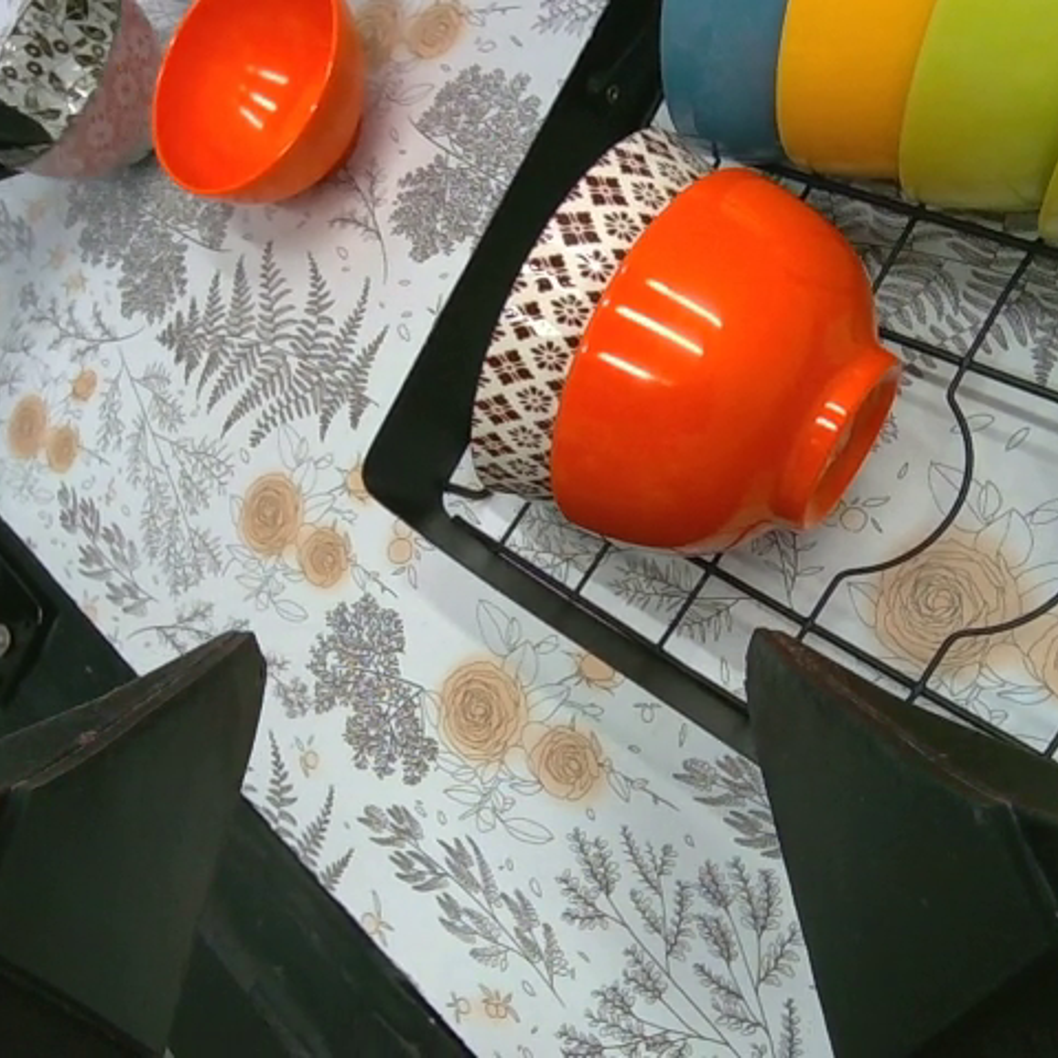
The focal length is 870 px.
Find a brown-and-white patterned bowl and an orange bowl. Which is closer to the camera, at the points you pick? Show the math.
Brown-and-white patterned bowl: at (633, 181), depth ≈ 21.4 cm
Orange bowl: at (256, 109), depth ≈ 41.0 cm
Comparison: 21.4 < 41.0
Answer: brown-and-white patterned bowl
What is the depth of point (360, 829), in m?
0.365
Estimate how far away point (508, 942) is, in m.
0.326
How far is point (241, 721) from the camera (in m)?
0.137
